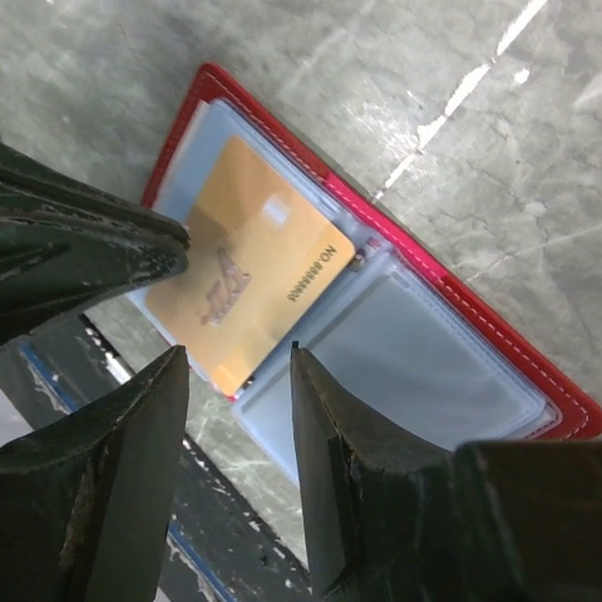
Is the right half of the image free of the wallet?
No.

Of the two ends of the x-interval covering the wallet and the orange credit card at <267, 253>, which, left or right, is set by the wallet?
Right.

